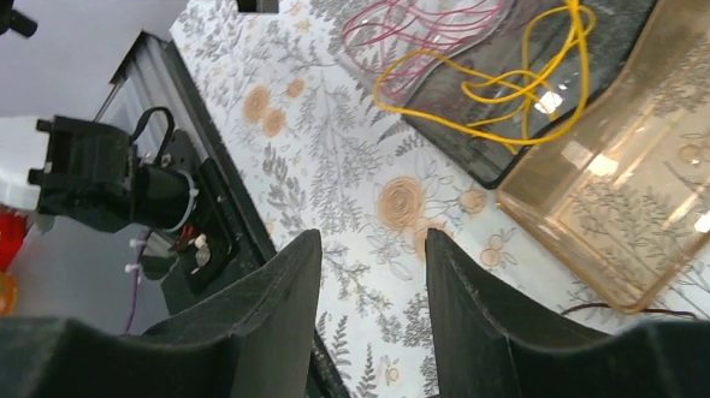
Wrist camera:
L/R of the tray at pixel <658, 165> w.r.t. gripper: Right
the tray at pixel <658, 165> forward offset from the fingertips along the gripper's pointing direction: 8.7 cm
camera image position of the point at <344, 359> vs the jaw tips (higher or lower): Lower
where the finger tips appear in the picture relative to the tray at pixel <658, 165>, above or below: Below
